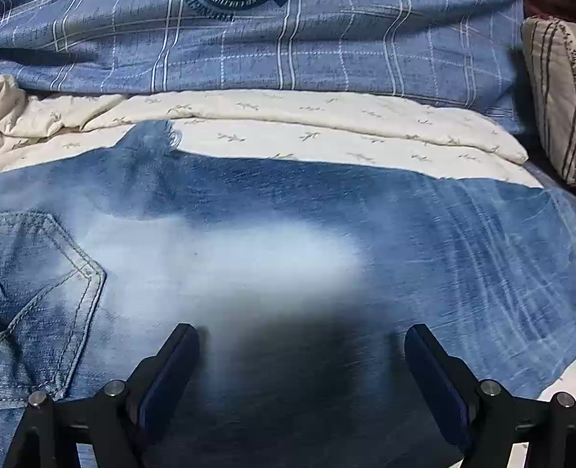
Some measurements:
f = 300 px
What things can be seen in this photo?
Blue denim clothing, cream fabric, a striped cloth item at the right edge and two black gripper fingers are in view.
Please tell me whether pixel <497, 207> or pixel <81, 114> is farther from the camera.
Pixel <81, 114>.
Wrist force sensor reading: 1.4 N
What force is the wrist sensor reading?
1.4 N
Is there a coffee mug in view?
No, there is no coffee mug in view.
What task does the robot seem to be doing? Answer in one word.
Folding
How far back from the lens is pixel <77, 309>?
10.9 centimetres.
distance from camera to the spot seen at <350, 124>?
29.3 centimetres.
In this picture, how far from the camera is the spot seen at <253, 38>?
30.5 centimetres.
